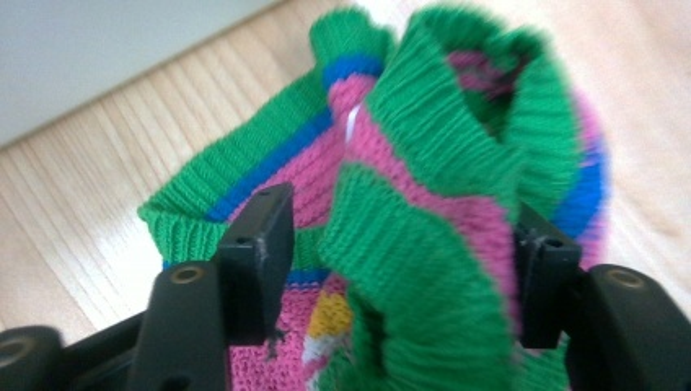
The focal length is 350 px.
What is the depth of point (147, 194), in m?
0.133
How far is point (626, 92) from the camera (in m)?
0.158
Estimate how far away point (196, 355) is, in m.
0.049
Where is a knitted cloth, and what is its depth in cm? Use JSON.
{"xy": [432, 129], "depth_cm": 7.6}
